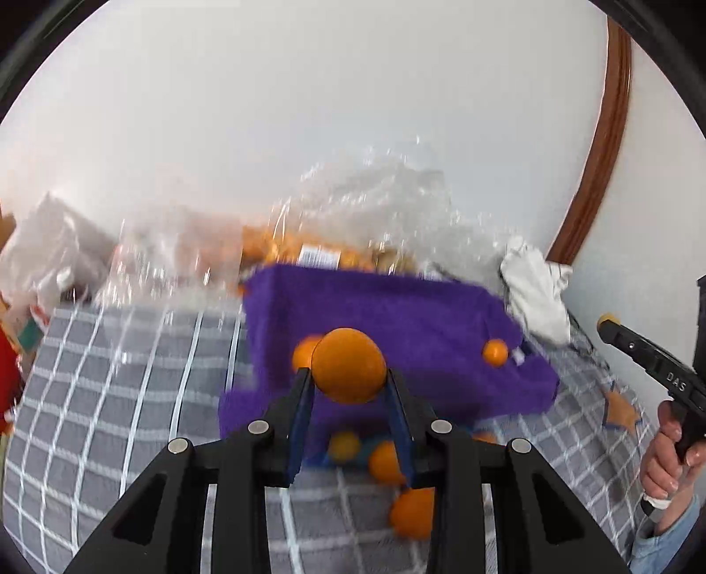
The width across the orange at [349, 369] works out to 32 millimetres.
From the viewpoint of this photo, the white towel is 394 millimetres away.
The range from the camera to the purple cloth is 335 millimetres.
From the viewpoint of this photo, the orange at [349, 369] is 105 millimetres away.
